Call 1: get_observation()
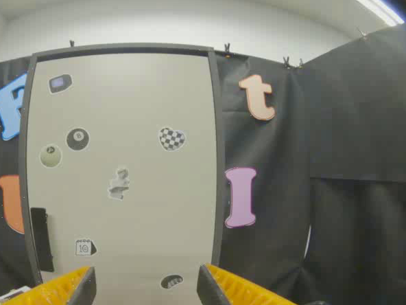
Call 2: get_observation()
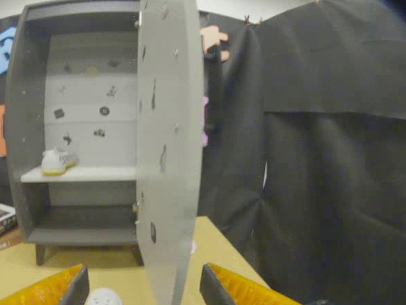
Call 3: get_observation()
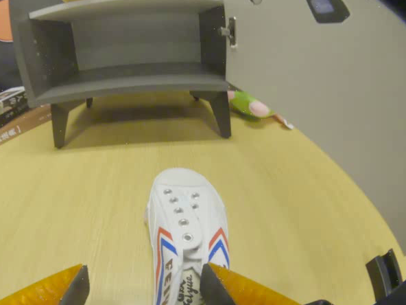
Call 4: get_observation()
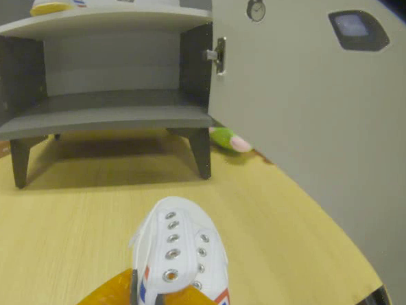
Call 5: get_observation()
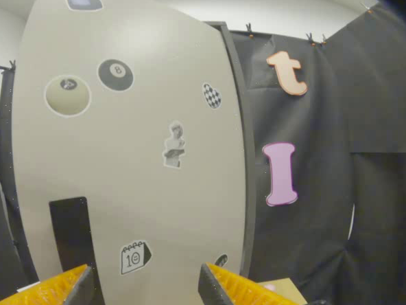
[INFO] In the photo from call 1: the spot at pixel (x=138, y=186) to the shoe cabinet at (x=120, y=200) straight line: 4.2 centimetres
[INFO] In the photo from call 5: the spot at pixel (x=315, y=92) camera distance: 103.0 centimetres
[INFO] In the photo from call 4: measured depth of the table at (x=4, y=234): 18.6 centimetres
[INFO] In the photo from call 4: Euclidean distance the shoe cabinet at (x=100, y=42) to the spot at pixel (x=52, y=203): 44.9 centimetres
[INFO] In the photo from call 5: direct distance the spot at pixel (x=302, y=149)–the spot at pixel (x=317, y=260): 65.9 centimetres
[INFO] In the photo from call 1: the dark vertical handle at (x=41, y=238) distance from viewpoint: 30.7 centimetres
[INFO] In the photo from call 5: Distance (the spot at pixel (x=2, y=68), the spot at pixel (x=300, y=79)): 163.7 centimetres
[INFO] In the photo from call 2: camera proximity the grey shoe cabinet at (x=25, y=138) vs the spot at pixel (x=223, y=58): the grey shoe cabinet at (x=25, y=138)
